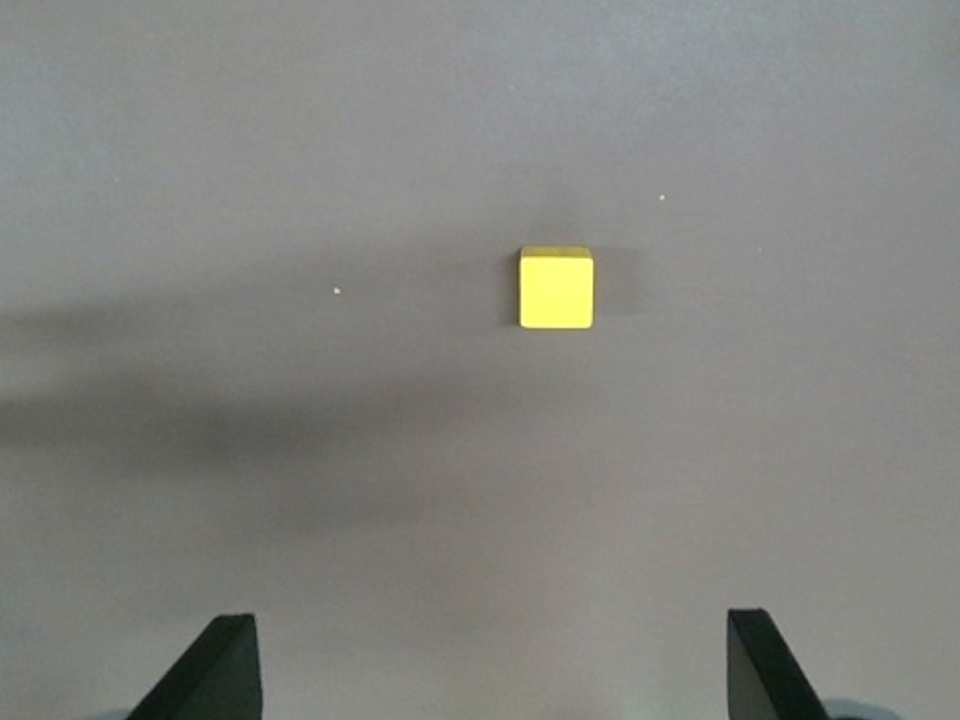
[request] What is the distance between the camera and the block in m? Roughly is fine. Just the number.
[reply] 0.54
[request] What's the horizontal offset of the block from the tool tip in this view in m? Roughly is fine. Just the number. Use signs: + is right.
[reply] +0.02
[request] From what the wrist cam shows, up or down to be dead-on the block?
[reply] up
